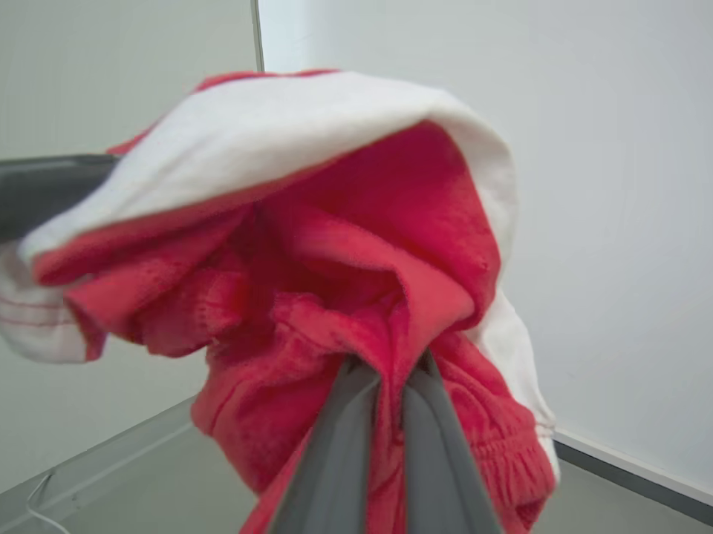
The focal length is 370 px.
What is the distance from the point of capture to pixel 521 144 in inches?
23.44

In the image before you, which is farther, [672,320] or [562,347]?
[562,347]

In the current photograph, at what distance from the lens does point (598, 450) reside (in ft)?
2.028

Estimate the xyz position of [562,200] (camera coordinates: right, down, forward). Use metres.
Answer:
(0.336, -0.110, 0.571)

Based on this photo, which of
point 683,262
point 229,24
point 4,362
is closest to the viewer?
point 683,262

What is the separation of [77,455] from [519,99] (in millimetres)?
966

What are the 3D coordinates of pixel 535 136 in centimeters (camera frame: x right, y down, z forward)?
(29.0, -21.4, 57.6)

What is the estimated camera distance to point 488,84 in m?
0.611

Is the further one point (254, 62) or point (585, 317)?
point (254, 62)

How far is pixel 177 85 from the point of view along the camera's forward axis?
0.705 metres

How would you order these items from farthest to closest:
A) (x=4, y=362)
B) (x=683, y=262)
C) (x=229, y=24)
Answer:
(x=229, y=24) > (x=4, y=362) > (x=683, y=262)

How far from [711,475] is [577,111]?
2.084 feet

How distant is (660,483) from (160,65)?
115.8 cm

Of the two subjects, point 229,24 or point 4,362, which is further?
point 229,24

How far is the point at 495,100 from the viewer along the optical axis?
0.610 m

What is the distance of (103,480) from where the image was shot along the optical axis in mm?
670

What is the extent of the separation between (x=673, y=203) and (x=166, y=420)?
0.967 metres

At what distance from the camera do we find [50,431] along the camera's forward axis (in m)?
0.611

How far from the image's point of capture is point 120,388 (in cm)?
68.4

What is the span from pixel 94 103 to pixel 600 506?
1079 millimetres

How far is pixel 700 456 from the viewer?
50.3cm

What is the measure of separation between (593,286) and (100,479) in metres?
0.945

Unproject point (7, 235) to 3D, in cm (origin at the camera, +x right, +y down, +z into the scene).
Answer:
(-7.6, -0.7, 8.4)
